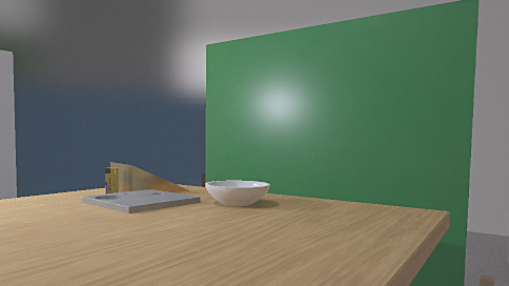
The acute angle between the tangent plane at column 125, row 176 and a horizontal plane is 90 deg.
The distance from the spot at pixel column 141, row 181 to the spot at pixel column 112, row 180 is 6.7 centimeters.
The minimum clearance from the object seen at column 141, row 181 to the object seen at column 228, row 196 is 15.0 centimeters.
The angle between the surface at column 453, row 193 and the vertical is 0 deg.
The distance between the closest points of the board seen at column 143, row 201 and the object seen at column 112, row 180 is 5.4 centimeters.
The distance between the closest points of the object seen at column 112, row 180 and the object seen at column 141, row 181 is 1.1 centimeters.
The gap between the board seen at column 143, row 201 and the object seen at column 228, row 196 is 2.0 centimeters.
